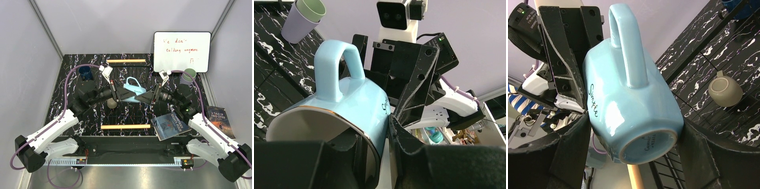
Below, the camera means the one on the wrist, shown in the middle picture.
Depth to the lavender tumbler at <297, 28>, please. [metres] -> It's roughly 0.484 m from the lens.
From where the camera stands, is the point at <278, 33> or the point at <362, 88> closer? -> The point at <362, 88> sits closer.
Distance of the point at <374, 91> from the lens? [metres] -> Roughly 0.136 m.
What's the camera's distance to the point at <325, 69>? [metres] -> It's roughly 0.090 m from the lens.
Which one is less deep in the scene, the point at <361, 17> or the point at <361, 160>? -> It looks like the point at <361, 160> is nearer.
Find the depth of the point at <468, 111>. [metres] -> Roughly 0.449 m.
